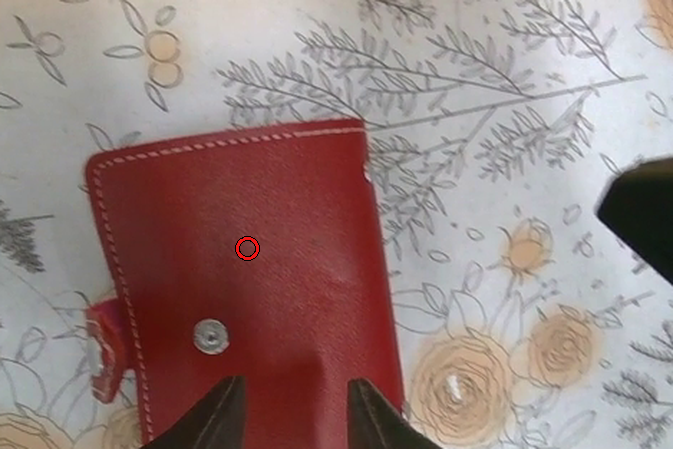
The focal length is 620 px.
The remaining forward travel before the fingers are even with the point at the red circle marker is 3.9 cm.
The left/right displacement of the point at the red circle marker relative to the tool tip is 1.4 cm to the left.
